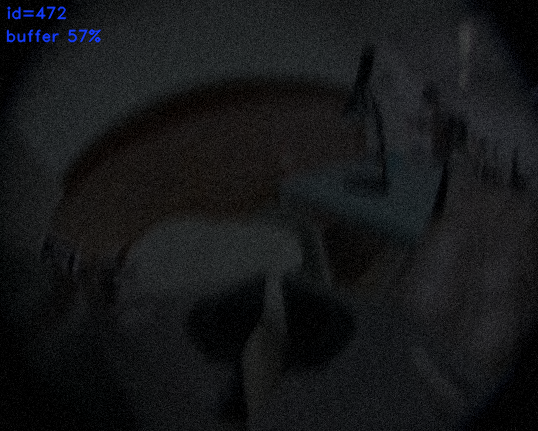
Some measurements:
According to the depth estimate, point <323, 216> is 46 inches from the camera.
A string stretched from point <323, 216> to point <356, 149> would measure 30 inches.
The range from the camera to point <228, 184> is 30 inches.
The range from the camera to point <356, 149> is 42 inches.
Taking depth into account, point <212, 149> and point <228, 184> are 9 inches apart.
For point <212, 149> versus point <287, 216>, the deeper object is point <212, 149>.
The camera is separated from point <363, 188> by 17 inches.
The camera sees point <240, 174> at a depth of 31 inches.
